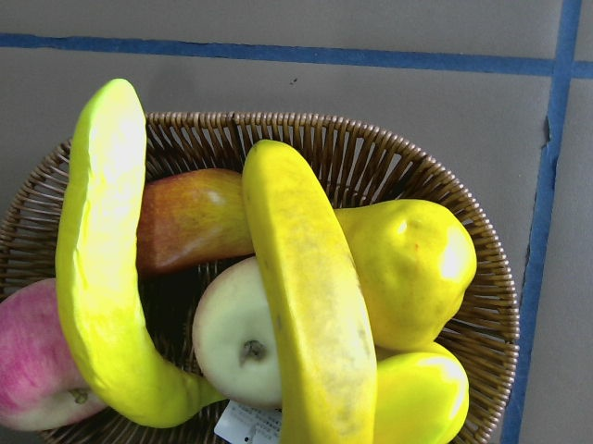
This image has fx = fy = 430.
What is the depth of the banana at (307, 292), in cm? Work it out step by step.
Physical size ≈ 4.0 cm
Edges: (268, 299), (359, 285)
Apparent size = √((359 − 268)² + (299 − 285)²) = 92 px
Depth = focal length × physical size ÷ apparent size = 430 × 4.0 ÷ 92 = 18.7 cm
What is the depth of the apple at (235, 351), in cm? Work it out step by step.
Physical size ≈ 6.6 cm
Edges: (221, 273), (246, 404)
Apparent size = √((246 − 221)² + (404 − 273)²) = 133 px
Depth = focal length × physical size ÷ apparent size = 430 × 6.6 ÷ 133 = 21.3 cm
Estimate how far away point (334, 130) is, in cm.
23.5
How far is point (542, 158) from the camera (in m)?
0.255
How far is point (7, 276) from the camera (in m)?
0.275
